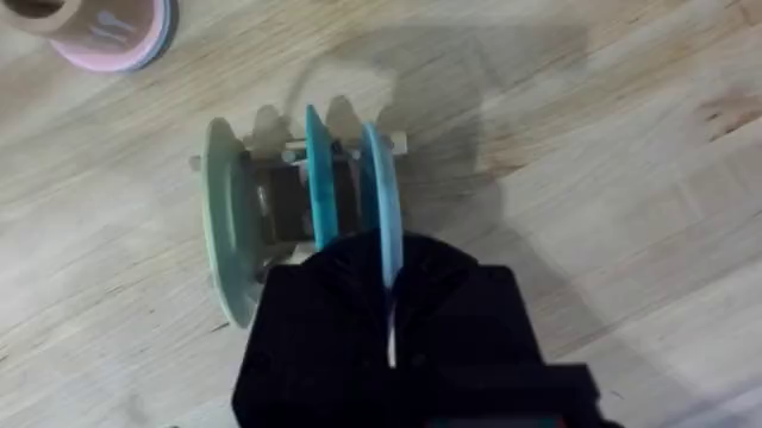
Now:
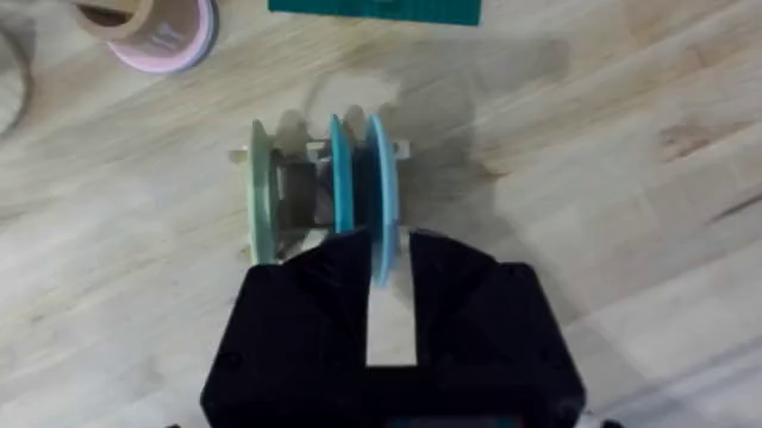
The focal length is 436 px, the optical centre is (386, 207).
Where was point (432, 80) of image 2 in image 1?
[429, 61]
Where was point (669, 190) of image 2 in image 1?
[714, 173]
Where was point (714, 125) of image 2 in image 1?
out of view
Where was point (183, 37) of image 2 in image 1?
[135, 28]
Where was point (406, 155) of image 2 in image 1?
[404, 150]
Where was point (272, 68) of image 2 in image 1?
[242, 59]
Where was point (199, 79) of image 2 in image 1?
[160, 77]
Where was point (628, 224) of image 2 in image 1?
[666, 215]
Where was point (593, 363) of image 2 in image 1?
[633, 376]
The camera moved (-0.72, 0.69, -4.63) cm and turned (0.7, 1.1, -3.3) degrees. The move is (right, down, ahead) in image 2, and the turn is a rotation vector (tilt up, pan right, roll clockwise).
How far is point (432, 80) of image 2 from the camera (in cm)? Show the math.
In image 1: (429, 61)
Lens distortion: small
With the camera's turn undone = (429, 61) rotated by (-0.7, -1.1, 3.3) degrees = (429, 70)
Shift in y = 70 - 80 = -10 px
Pixels from centre = 70 - 207 = -137 px
Depth = (focal length · move down - pixels from centre · move ahead) / shift = (436 · 0.69 - (-137) · (-4.63)) / (-10) = (300.84 - 634.31) / (-10) = -333.47 / (-10) = 33.3 cm
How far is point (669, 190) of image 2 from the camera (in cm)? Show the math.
In image 1: (714, 173)
Lens distortion: small
With the camera's turn undone = (714, 173) rotated by (-0.7, -1.1, 3.3) degrees = (702, 197)
Shift in x = 702 - 669 = 33 px
Pixels from centre = 702 - 386 = 316 px
Depth = (focal length · move right - pixels from centre · move ahead) / shift = (436 · (-0.72) - 316 · (-4.63)) / 33 = (-313.92 - (-1463.08)) / 33 = 1149.16 / 33 = 34.8 cm
